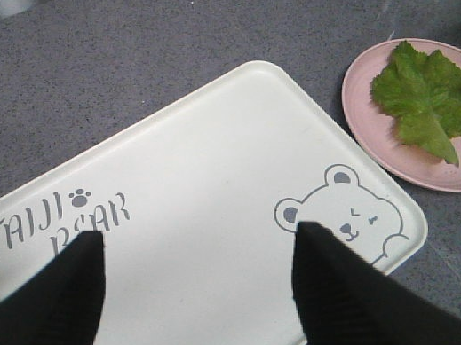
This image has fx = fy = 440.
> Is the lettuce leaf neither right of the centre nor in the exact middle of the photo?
No
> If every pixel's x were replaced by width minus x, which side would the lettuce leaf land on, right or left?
Left
